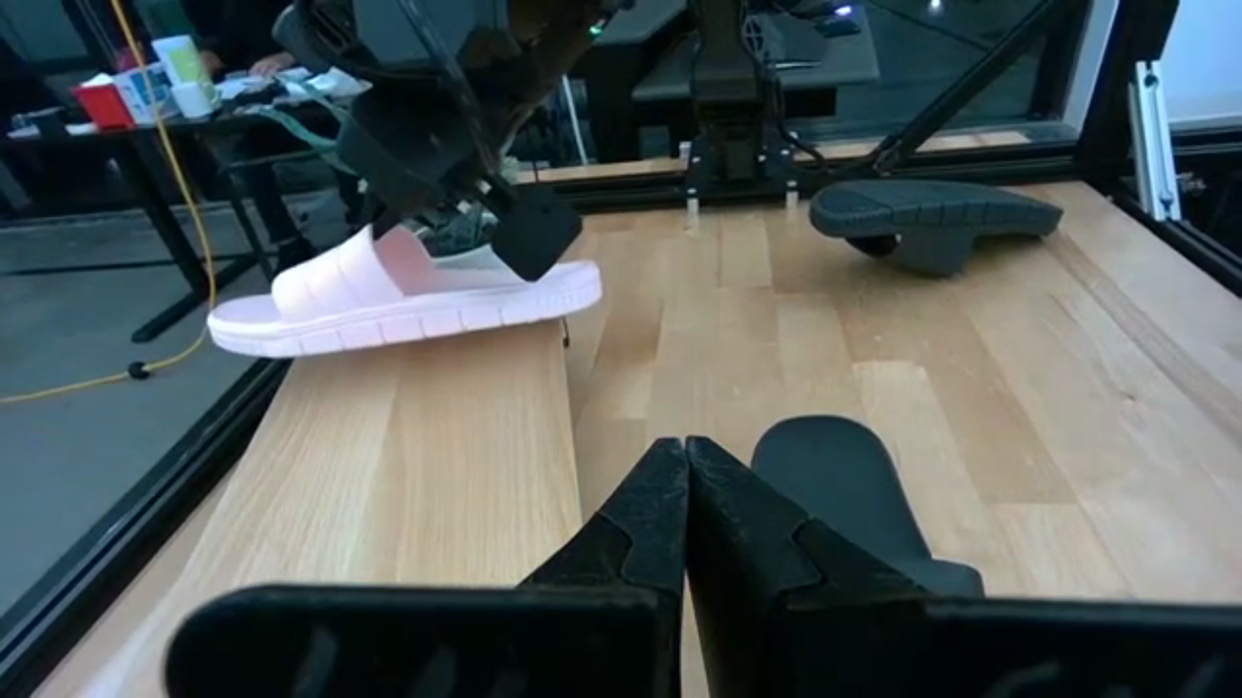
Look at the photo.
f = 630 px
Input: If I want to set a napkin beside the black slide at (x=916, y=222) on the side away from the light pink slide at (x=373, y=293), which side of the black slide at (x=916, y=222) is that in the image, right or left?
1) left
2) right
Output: 2)
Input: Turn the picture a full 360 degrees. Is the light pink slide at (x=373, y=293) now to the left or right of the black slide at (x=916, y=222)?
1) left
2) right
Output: 1)
